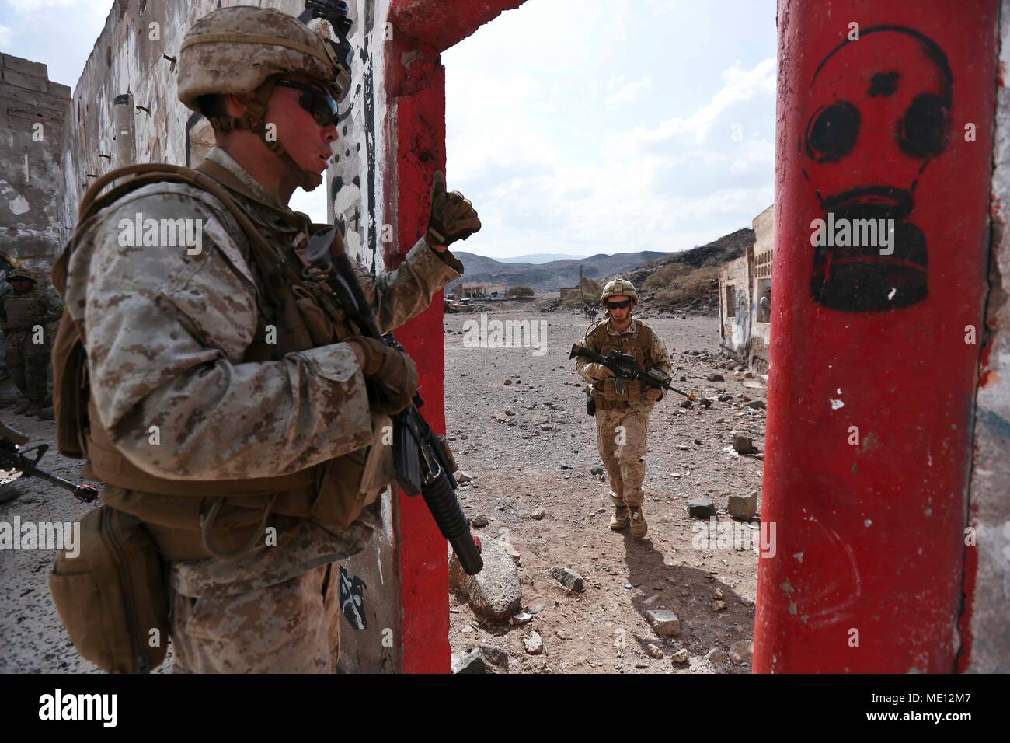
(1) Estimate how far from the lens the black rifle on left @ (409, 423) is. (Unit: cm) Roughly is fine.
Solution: roughly 113 centimeters
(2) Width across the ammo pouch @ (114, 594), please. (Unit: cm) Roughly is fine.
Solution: roughly 17 centimeters
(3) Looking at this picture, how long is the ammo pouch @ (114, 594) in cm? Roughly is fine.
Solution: roughly 25 centimeters
